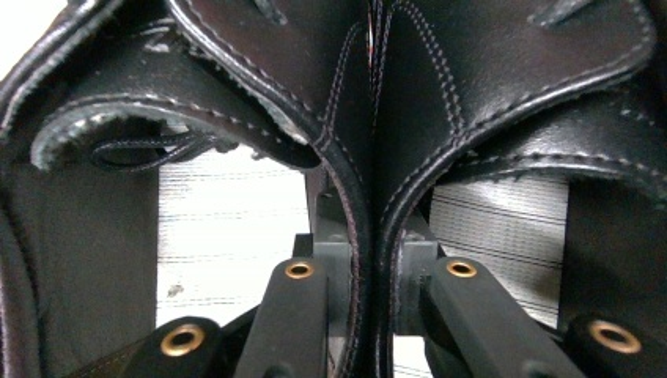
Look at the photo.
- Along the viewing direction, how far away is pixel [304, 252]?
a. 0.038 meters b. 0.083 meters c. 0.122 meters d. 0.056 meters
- b
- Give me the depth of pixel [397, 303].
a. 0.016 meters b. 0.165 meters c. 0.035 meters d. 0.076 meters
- d
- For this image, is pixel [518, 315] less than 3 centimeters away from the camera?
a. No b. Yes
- a
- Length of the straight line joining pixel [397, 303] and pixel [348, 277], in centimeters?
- 1.3 centimeters
